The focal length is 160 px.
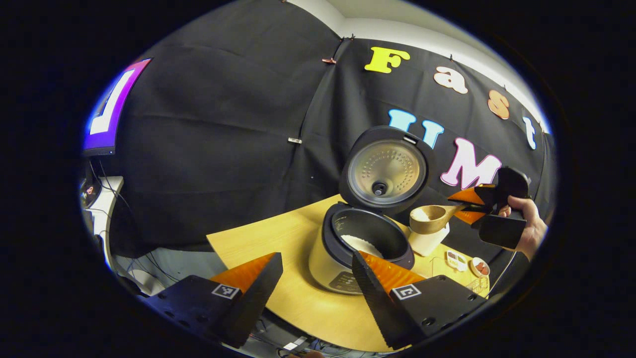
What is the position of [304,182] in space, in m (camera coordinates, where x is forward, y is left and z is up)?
(1.091, 0.101, -0.003)

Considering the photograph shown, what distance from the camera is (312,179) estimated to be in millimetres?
1071

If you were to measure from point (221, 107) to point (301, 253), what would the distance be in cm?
73.2

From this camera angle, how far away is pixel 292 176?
1.095 metres

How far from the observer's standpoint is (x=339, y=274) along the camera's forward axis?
238 mm

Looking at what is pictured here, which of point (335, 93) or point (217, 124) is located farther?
point (335, 93)

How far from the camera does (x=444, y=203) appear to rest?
69.3 cm

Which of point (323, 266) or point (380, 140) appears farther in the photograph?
point (380, 140)

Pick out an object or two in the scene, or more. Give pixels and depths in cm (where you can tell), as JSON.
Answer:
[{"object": "rice cooker", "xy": [347, 258], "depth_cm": 24.2}, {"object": "wooden spoon", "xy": [428, 218]}]

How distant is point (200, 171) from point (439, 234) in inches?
41.60

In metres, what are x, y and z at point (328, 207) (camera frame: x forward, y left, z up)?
(0.710, -0.040, -0.127)

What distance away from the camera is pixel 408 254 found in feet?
0.926

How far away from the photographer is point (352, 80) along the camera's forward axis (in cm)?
84.5

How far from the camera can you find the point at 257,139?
30.83 inches

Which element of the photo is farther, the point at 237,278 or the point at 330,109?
the point at 330,109

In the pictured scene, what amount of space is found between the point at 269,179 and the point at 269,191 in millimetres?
102

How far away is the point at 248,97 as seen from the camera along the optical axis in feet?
2.013

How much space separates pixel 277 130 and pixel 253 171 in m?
0.304
